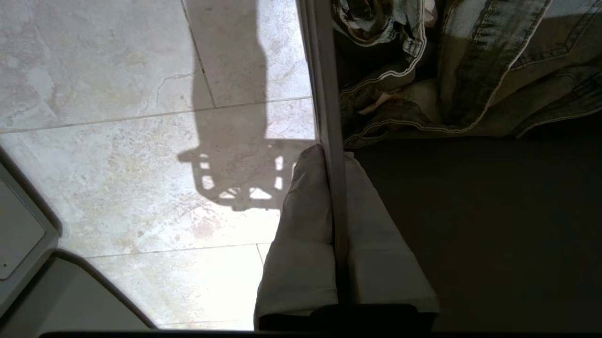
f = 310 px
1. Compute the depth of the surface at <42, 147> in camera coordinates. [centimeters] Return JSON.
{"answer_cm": 54.6}
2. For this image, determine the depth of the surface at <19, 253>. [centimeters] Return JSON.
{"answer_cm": 57.1}
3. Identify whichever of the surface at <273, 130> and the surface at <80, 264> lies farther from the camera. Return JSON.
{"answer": "surface at <80, 264>"}
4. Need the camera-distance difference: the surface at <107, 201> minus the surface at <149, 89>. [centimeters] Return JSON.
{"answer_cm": 14.1}
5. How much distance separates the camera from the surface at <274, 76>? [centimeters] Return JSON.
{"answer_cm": 47.1}
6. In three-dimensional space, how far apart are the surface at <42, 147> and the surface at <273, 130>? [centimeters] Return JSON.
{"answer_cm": 41.8}
